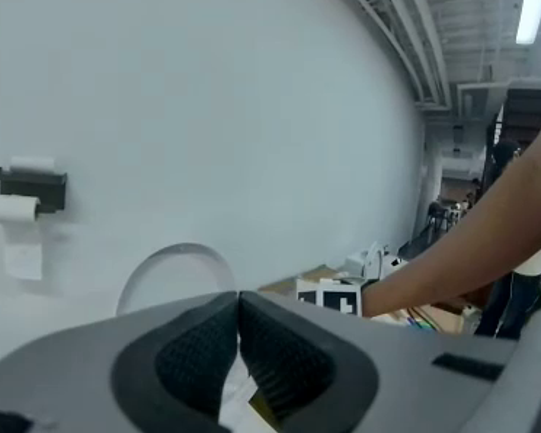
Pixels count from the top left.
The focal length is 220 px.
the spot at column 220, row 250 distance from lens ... 798mm
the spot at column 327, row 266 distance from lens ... 1394mm
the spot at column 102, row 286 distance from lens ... 521mm
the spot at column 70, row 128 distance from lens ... 381mm
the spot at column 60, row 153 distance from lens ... 378mm
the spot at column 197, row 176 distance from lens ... 670mm
